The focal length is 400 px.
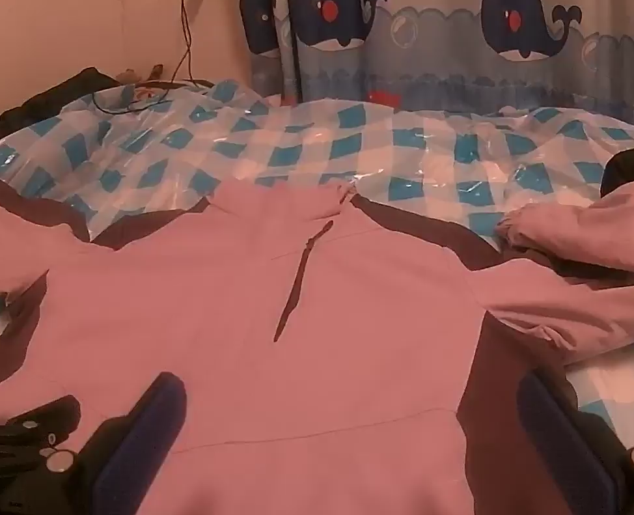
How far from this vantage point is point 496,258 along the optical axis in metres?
0.383

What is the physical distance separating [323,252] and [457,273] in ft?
0.439

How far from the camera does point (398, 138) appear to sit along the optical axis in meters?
0.621

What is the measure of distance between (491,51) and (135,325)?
0.889 meters

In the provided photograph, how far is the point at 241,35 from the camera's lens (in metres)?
0.969

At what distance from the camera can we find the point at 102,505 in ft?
0.213

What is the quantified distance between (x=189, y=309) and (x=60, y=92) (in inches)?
24.84

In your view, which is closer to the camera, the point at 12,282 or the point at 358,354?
the point at 358,354

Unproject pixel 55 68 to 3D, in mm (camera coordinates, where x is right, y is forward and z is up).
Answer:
(-721, 821, 506)

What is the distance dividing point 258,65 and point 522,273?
88.0 cm

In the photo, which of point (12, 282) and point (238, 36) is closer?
point (12, 282)

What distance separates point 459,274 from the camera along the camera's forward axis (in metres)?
0.335

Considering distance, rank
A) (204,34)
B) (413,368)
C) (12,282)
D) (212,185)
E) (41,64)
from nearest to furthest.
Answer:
(413,368)
(12,282)
(212,185)
(41,64)
(204,34)

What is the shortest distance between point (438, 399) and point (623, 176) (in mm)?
366

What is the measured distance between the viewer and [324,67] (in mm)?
862

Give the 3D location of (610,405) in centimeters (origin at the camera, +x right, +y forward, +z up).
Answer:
(21.2, 21.9, -10.9)

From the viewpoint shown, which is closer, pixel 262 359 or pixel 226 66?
pixel 262 359

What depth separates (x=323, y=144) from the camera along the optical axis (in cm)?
67.7

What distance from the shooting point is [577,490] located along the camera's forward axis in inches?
2.56

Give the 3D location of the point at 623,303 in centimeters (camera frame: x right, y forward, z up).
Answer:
(23.3, 23.8, -3.5)

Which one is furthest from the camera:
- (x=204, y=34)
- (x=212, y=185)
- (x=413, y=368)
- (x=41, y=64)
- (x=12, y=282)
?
(x=204, y=34)

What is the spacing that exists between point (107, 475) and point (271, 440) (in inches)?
6.52

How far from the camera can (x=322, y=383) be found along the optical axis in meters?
0.258
